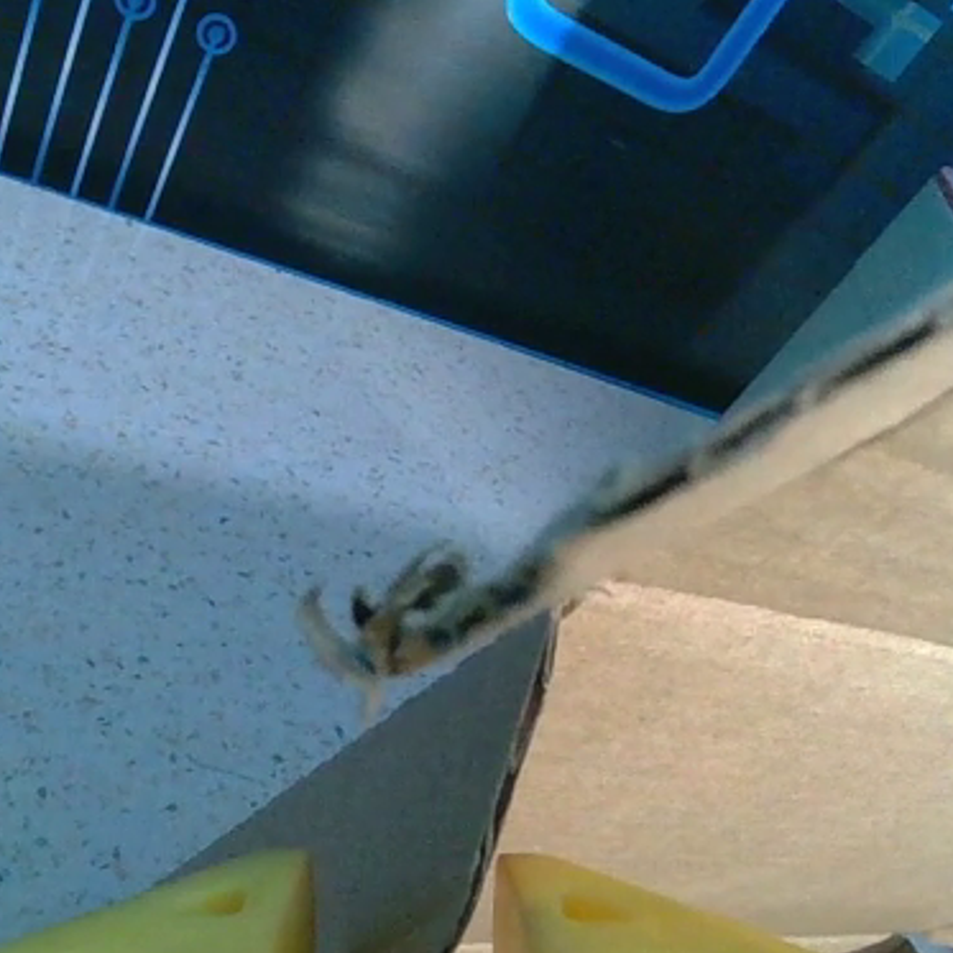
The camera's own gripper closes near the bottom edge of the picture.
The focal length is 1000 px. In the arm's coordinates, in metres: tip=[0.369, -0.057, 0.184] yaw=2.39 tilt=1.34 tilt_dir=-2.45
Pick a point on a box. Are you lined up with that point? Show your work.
Box: at (430, 800)
Going straight down, the gripper lands at: (404, 908)
Error right in the image ≈ -0.002 m
Error up in the image ≈ 0.006 m
Image right, in the arm's axes = (cos(yaw), sin(yaw)) = (cos(2.39), sin(2.39)) = (-0.731, 0.683)
Image up, in the arm's axes = (-sin(yaw), cos(yaw)) = (-0.683, -0.731)
Move = error right · image right + error up · image up = -0.002 · (-0.731, 0.683) + 0.006 · (-0.683, -0.731) = (-0.003, -0.006) m
Goal = tip + move = (0.369, -0.057) + (-0.003, -0.006) = (0.366, -0.063) m
Distance to move = √((-0.003)² + (-0.006)²) = 0.007 m
Lined up (within 0.02 m)? 0.007 < 0.02, so yes
